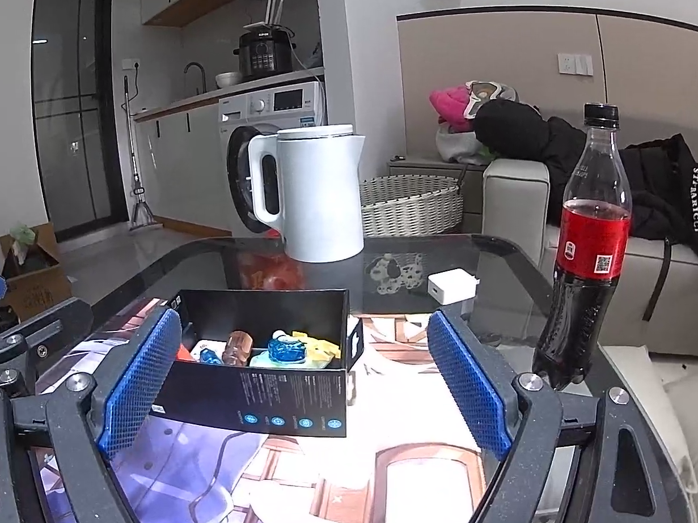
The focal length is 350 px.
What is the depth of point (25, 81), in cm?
128.1
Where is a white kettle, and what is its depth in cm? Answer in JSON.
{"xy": [317, 195], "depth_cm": 56.5}
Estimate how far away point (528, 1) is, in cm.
114.6
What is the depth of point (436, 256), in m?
0.56
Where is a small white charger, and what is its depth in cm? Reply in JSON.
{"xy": [453, 283], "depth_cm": 41.9}
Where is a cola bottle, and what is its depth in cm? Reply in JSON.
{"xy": [589, 245], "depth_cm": 19.0}
